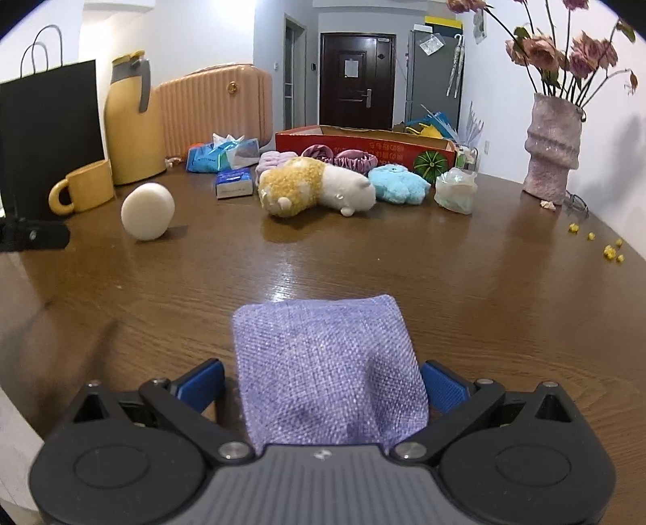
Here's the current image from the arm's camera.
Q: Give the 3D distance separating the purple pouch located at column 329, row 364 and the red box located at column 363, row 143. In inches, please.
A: Roughly 17.8in.
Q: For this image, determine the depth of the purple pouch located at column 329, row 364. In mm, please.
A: About 109mm from the camera.
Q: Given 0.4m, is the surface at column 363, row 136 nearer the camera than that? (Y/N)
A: N.
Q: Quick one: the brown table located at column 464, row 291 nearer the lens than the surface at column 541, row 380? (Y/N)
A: N.
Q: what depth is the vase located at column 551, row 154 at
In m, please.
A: About 0.438m.
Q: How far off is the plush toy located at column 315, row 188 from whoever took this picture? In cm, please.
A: 32.7cm from the camera.
